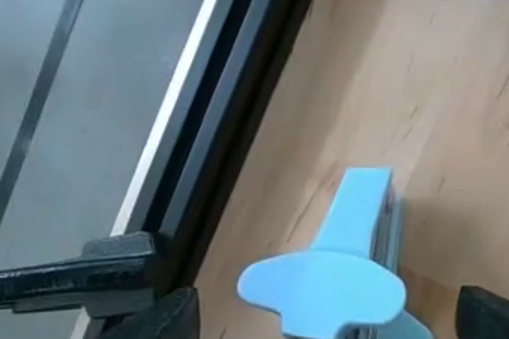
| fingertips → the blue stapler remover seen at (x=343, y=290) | 1.0 centimeters |
